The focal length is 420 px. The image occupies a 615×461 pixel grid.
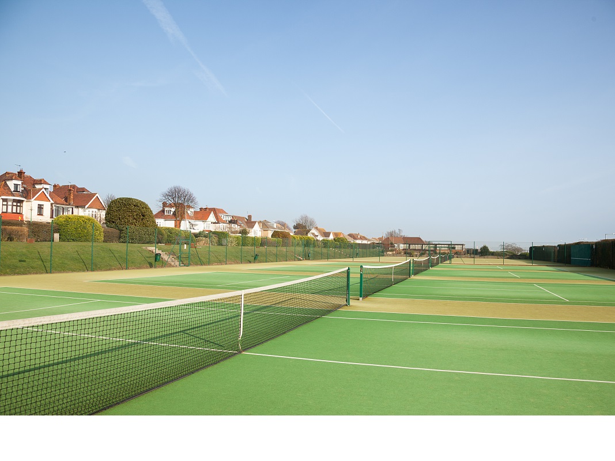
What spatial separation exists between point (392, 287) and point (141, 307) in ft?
44.3

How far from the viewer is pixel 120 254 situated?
29381 mm

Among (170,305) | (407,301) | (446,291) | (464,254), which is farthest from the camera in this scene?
(464,254)

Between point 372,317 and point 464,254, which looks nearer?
point 372,317

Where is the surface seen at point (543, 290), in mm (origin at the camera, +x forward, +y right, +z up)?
(17776, 10067, -2545)

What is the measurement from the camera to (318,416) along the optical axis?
424 cm

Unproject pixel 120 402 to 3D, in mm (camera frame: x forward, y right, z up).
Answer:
(4529, -1981, -1823)

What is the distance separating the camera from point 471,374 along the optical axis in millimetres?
5713

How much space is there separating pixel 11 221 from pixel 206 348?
34.3 m

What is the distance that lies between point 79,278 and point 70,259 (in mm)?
6189

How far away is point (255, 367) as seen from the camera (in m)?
5.87

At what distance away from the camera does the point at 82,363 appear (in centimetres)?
603

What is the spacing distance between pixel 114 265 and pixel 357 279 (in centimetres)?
1604

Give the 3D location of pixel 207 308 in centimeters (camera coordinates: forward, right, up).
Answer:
(1128, -264, -206)

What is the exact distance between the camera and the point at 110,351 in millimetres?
6780

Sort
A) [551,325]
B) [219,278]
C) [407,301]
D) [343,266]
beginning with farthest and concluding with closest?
[343,266], [219,278], [407,301], [551,325]

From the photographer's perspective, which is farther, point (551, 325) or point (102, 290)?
point (102, 290)

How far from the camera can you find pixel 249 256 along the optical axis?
43028mm

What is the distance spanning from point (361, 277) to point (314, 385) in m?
8.19

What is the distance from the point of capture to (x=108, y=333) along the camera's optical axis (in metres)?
8.02

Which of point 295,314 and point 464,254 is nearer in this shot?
point 295,314

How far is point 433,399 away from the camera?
4716 millimetres

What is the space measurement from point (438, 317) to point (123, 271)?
21.6 m
